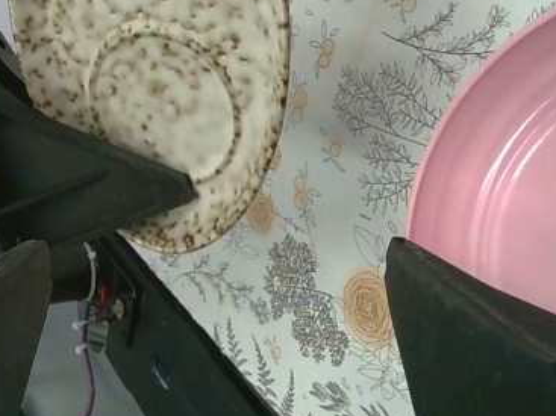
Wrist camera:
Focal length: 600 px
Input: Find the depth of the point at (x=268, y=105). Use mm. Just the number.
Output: 208
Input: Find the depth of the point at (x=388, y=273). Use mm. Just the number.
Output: 151
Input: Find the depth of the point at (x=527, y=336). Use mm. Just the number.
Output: 89
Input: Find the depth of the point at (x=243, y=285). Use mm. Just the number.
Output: 415
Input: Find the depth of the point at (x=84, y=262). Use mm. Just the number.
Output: 596
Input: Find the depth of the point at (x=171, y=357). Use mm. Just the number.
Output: 508
